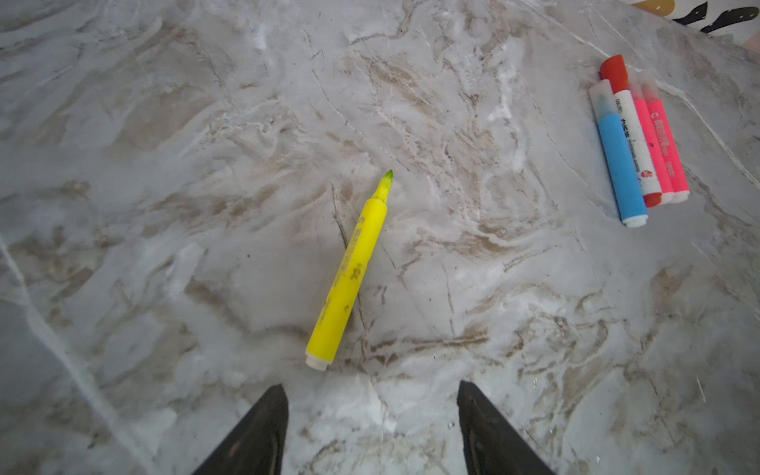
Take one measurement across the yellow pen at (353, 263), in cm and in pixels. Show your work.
Actual span ≈ 12.1 cm
Endpoints: (314, 369), (387, 172)
Span in pixels = sqrt((387 - 314)^2 + (369 - 172)^2) = 210 px
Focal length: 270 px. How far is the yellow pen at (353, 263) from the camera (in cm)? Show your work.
Distance from the camera = focal length * actual span / span in pixels = 270 * 12.1 / 210 = 15.6 cm
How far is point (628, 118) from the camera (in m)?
0.25
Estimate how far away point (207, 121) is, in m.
0.17
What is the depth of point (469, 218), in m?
0.20
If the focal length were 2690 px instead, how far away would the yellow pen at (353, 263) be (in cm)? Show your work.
Distance from the camera = focal length * actual span / span in pixels = 2690 * 12.1 / 210 = 155.0 cm
